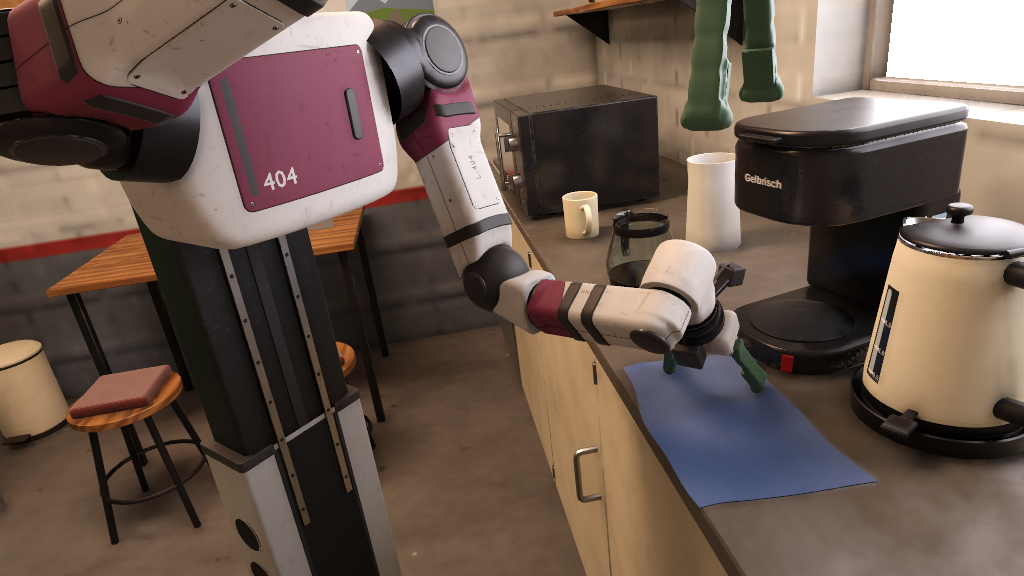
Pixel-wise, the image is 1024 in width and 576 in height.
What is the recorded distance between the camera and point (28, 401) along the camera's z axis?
2596 millimetres

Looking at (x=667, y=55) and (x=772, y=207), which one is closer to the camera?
(x=772, y=207)

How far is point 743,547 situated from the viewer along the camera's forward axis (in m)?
0.579

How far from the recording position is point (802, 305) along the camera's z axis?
36.53 inches

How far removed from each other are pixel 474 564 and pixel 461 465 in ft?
1.462

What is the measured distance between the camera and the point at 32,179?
259.6 cm

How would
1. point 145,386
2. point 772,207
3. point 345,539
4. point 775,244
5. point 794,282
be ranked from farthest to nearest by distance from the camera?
point 145,386 → point 775,244 → point 794,282 → point 345,539 → point 772,207

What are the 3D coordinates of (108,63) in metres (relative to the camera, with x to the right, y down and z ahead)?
(-0.261, -0.145, 0.409)

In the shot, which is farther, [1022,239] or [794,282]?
[794,282]

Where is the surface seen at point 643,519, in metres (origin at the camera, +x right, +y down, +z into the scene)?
(0.189, 0.332, 0.905)

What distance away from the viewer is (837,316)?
88.4cm

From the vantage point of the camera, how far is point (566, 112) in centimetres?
154.5

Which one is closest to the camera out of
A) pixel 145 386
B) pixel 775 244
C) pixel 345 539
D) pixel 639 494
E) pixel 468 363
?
pixel 639 494

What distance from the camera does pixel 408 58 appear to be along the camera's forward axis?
712 mm

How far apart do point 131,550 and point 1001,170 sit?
237.6 cm

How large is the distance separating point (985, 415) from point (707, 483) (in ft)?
0.938

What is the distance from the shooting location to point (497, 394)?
100.66 inches

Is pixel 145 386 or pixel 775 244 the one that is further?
pixel 145 386

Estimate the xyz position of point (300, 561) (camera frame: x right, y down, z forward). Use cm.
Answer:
(-30.8, 39.8, 91.8)

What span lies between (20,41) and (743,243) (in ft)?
3.926

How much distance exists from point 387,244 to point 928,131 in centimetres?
242.6

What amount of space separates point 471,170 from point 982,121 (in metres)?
0.762

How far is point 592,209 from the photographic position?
4.660ft
